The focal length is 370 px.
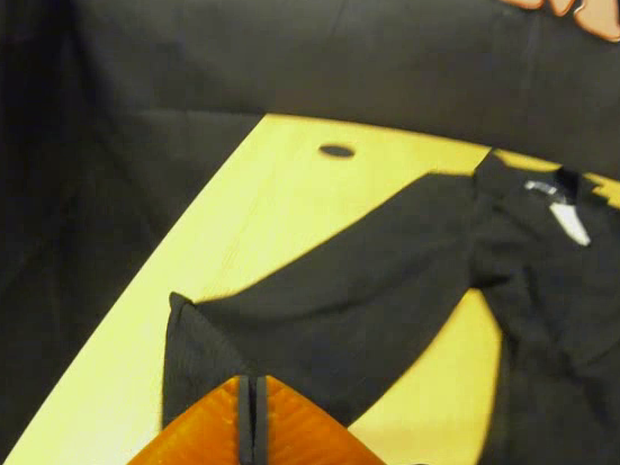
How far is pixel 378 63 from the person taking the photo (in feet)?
1.817

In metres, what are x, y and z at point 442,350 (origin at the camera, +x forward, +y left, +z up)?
(0.232, -0.098, -0.095)

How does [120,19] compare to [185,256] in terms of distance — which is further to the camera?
[120,19]

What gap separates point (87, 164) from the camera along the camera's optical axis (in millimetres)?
664

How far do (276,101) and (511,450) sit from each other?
66.0 cm

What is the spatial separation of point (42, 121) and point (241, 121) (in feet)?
1.257

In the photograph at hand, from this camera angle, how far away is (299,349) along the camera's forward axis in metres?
0.221

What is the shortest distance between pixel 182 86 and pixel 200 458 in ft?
2.283

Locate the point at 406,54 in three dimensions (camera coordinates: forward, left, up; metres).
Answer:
(0.535, -0.180, 0.346)

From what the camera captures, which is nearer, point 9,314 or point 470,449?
point 470,449

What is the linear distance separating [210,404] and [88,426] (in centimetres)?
11.7

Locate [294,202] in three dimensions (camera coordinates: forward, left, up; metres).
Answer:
(0.379, 0.016, 0.037)

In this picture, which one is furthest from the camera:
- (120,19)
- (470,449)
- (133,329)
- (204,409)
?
(120,19)

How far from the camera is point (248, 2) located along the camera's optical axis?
1.629 feet

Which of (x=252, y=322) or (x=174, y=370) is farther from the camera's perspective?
(x=252, y=322)

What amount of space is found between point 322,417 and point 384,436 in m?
0.102

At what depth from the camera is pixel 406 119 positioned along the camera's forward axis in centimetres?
61.9

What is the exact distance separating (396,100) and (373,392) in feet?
1.844

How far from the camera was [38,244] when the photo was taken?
0.512 m

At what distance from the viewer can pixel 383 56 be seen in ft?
1.787

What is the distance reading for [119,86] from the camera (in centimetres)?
60.7

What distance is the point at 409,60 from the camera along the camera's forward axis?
542 mm

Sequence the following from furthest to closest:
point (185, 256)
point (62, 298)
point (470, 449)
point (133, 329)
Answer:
point (62, 298), point (185, 256), point (133, 329), point (470, 449)
